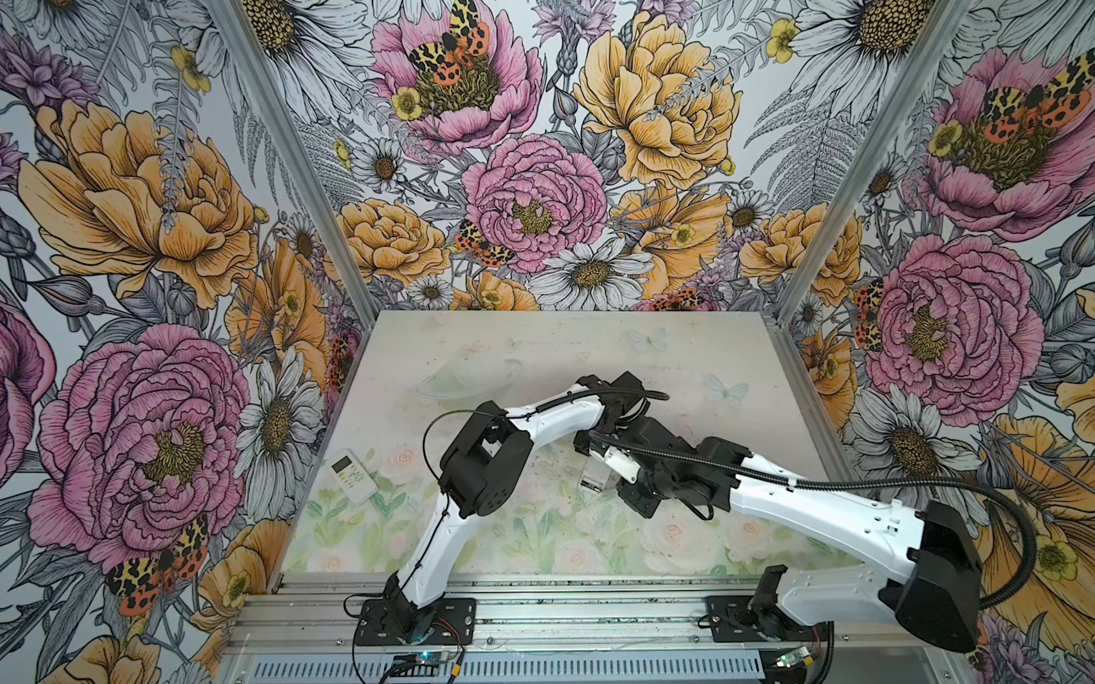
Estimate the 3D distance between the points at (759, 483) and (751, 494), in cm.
1.6
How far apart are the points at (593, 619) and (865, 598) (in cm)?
43.9
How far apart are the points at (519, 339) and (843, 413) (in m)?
0.82
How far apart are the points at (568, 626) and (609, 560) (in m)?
0.13
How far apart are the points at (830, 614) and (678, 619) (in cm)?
27.7
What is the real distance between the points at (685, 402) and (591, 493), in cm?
34.0
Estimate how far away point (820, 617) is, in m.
0.59
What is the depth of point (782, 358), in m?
1.17
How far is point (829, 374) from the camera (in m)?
1.08
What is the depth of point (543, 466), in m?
0.94
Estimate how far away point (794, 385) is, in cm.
111.3
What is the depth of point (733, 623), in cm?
74.8
